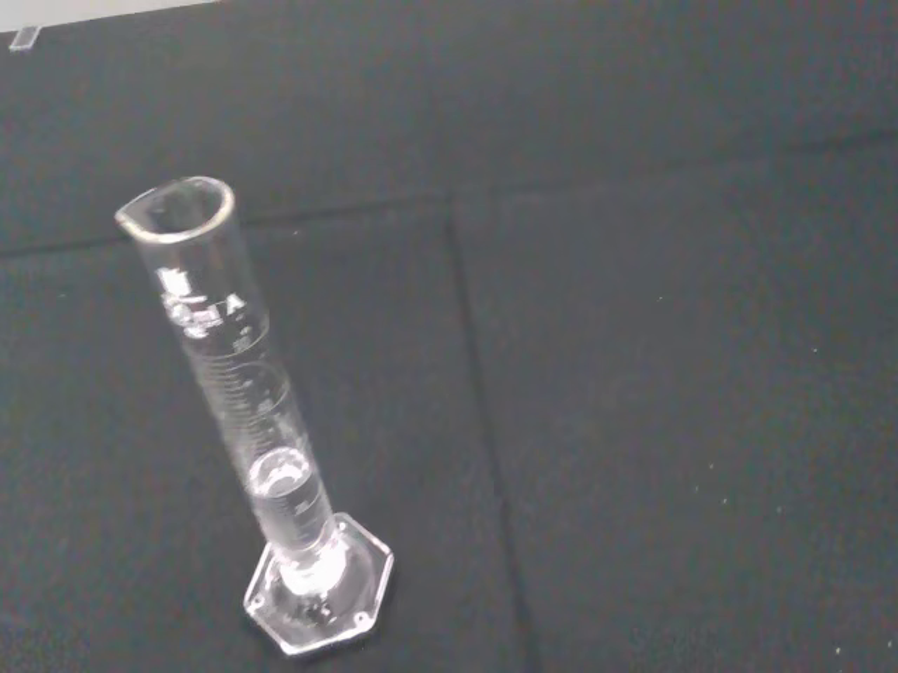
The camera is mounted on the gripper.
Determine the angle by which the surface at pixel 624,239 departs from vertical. 90°
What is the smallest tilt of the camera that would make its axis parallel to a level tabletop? 45°
